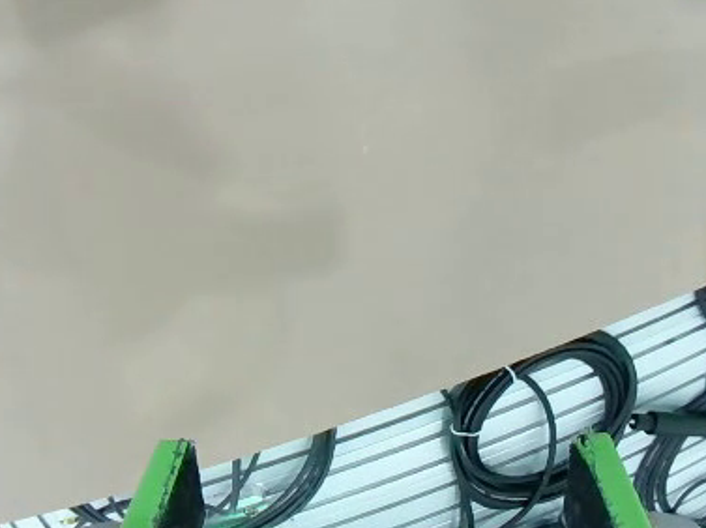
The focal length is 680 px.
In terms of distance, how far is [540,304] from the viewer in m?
0.35

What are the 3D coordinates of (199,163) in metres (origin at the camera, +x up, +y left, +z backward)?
(0.044, 0.067, -0.290)

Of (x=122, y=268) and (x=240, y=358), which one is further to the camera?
(x=240, y=358)

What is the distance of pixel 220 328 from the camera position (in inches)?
12.64

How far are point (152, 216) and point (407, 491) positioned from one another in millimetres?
380

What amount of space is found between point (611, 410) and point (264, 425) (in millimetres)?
366

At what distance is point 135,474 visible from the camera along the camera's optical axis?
0.34m

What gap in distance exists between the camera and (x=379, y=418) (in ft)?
1.75

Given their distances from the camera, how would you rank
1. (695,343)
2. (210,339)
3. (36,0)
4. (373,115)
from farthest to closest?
(695,343)
(210,339)
(373,115)
(36,0)

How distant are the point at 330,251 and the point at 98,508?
32.8cm

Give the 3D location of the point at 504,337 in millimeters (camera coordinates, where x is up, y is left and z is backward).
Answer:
(-40, -82, -357)

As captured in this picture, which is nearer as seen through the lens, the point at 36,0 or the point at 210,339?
the point at 36,0

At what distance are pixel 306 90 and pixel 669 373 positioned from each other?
0.48 metres

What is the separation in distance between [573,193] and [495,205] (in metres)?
0.04

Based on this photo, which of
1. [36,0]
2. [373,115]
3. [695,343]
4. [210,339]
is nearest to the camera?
[36,0]

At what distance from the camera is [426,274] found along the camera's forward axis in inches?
13.09

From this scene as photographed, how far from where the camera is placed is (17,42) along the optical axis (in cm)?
25.3

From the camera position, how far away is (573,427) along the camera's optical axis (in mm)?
583

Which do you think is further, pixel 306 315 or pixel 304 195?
pixel 306 315

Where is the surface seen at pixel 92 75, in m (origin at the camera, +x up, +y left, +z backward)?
(0.080, 0.110, -0.265)

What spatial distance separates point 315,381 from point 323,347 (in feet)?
0.07

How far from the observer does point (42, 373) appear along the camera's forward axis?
0.31 metres

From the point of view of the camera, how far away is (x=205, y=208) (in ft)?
0.98
